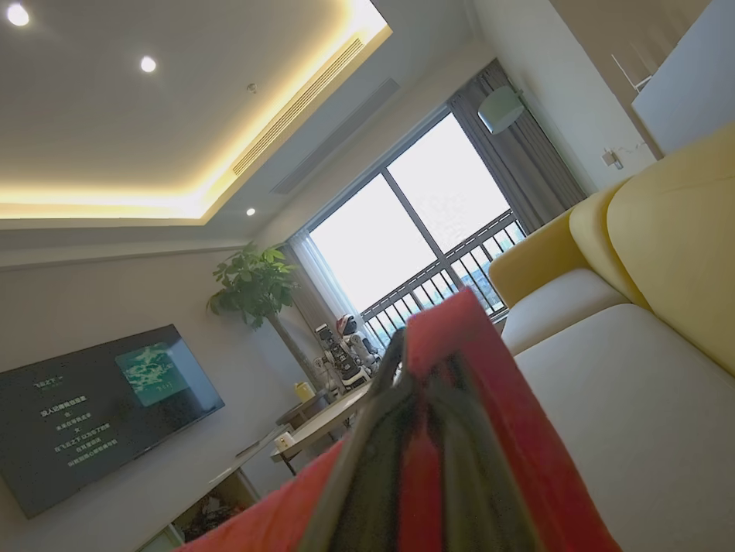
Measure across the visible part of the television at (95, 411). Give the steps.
True span ≈ 72.4 cm
Edge pixels: (62, 355), (126, 464)
Span in the image = √((126 - 62)² + (464 - 355)²) = 126 px
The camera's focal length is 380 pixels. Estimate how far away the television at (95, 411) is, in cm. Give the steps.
Depth = focal length × true span / span in the image = 380 × 72.4 / 126 = 218.3 cm
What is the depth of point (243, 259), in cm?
337.9
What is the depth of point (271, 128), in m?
3.076
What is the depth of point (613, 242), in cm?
123.2
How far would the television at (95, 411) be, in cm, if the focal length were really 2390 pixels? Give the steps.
Depth = focal length × true span / span in the image = 2390 × 72.4 / 126 = 1373.3 cm
